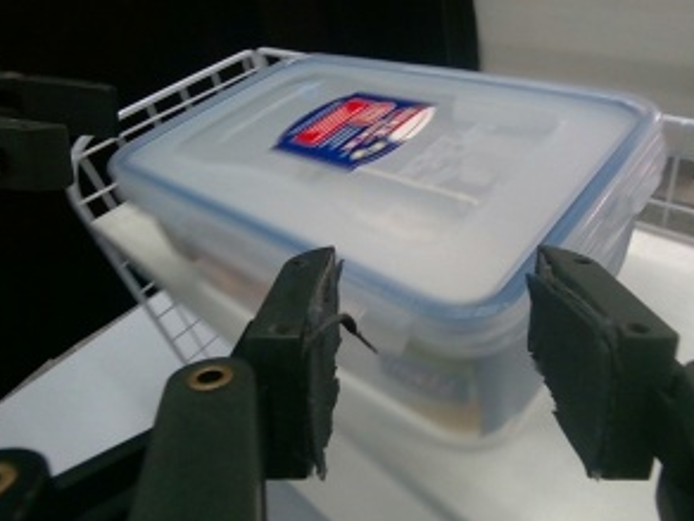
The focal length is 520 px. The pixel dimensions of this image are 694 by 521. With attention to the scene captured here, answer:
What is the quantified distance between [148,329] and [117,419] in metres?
0.107

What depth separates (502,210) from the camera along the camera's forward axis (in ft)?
0.428

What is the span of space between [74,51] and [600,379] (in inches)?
49.95

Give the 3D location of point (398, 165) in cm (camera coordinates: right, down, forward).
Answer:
(1.7, -3.2, 17.1)

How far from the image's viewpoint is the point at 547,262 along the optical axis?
9.2 cm

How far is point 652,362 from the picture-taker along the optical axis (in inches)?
2.58

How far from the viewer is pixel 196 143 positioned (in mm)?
222

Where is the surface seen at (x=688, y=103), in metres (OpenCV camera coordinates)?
(0.945, -0.435, 1.346)

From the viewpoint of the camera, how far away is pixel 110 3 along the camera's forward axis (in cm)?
111.1

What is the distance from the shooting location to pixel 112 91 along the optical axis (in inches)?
9.55

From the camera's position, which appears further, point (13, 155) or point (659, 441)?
point (13, 155)

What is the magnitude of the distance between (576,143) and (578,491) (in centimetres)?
10.4

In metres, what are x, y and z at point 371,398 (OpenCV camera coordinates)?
(0.009, 0.049, 0.183)

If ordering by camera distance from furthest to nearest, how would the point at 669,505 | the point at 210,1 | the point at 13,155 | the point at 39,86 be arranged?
the point at 210,1 > the point at 39,86 > the point at 13,155 > the point at 669,505

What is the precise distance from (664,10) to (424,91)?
140.3cm

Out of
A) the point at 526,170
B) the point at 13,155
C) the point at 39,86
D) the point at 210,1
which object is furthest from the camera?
the point at 210,1

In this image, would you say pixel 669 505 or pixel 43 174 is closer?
pixel 669 505

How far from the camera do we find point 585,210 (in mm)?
123

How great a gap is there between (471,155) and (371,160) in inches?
1.34

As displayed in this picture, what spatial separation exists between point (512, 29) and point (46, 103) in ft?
5.204

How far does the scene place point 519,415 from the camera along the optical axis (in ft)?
0.522

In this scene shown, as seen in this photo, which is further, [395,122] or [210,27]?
[210,27]

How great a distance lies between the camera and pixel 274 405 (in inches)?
2.88
